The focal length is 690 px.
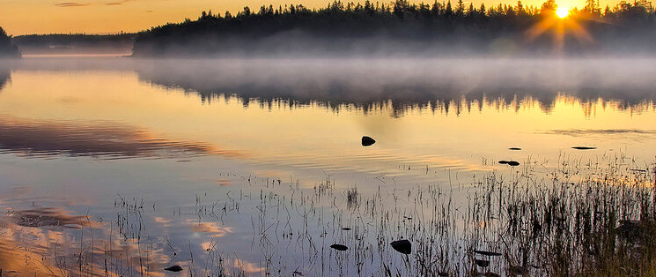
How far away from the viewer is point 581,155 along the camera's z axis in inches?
1182

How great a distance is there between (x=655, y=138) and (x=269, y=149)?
19771 millimetres

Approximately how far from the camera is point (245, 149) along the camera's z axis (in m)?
31.6

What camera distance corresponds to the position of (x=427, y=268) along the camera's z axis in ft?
42.4

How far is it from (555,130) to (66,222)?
31.1 m

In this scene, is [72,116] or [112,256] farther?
[72,116]

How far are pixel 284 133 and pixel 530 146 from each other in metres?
12.8

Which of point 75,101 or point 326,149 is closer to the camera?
point 326,149

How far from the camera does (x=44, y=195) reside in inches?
805

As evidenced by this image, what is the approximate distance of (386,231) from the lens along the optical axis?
1650cm

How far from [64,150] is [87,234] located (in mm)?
16013

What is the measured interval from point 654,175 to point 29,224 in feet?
67.0

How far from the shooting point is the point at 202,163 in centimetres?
2700

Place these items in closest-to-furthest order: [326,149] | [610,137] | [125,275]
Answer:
[125,275]
[326,149]
[610,137]

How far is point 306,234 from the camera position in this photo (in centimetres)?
1614

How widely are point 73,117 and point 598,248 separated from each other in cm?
4079

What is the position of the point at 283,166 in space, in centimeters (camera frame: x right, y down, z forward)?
(-177, 108, 2666)

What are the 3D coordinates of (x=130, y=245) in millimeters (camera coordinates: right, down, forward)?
(-4402, 2390, 14990)

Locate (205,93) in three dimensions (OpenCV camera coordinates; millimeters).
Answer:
(-13676, -5054, 75423)

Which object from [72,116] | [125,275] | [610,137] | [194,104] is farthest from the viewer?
[194,104]

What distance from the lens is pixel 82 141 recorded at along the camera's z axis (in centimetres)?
3399

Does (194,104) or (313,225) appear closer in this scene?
(313,225)

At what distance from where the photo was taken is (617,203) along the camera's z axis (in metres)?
19.0
